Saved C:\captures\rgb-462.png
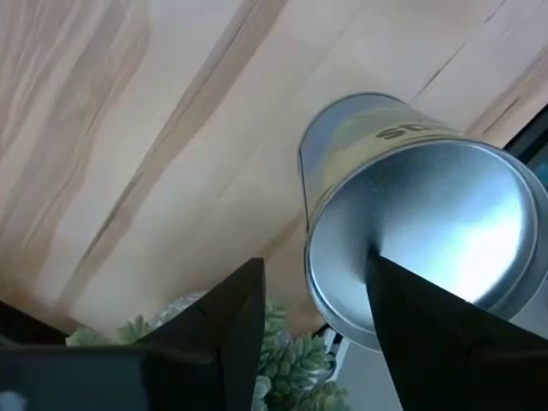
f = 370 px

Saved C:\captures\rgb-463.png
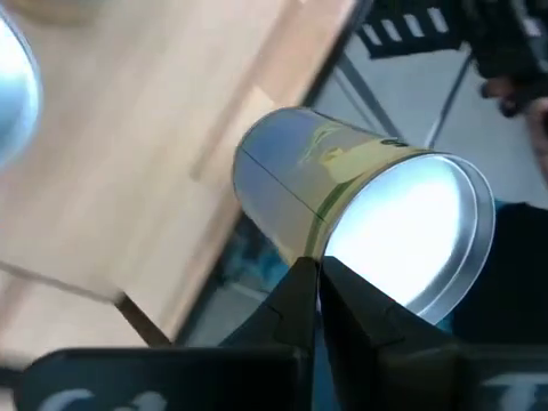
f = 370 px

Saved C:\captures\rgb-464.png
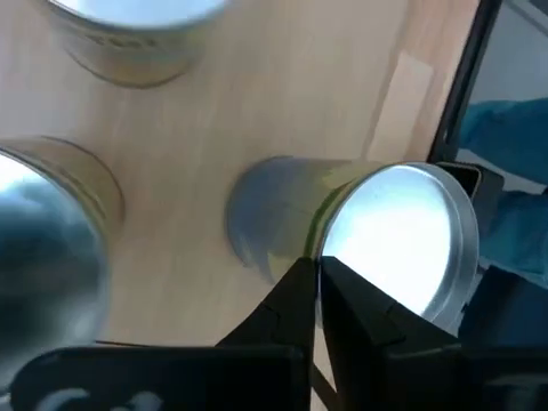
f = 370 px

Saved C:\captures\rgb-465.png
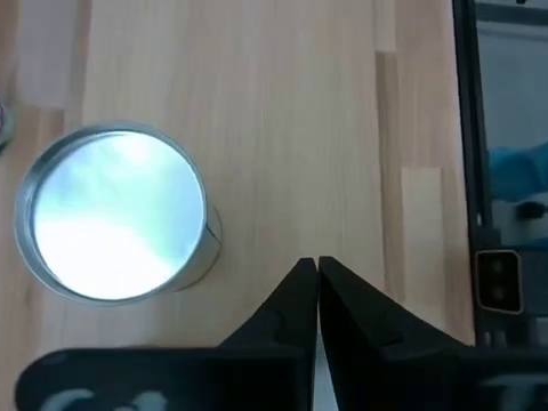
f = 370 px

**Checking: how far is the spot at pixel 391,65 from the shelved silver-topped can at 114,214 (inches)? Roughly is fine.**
11 inches

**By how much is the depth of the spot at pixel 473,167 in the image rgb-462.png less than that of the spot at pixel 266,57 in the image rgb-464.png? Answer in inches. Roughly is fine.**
4 inches

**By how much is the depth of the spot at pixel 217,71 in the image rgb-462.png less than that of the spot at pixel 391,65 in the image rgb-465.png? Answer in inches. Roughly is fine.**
5 inches

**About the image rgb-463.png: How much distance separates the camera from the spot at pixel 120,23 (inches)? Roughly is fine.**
9 inches

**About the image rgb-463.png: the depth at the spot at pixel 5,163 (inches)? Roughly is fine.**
8 inches

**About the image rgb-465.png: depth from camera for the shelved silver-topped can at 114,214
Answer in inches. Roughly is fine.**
5 inches

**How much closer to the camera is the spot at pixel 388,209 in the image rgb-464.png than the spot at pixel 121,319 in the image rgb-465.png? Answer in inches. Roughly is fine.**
3 inches

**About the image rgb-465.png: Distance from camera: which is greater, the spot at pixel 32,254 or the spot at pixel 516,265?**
The spot at pixel 516,265

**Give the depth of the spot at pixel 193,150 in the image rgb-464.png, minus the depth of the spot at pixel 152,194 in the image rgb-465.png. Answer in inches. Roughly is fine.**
2 inches

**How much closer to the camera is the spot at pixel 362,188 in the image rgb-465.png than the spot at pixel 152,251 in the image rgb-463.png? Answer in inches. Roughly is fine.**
3 inches

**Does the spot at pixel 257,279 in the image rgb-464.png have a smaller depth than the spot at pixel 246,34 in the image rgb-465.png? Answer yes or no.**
Yes

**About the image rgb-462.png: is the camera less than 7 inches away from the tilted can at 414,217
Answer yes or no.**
Yes

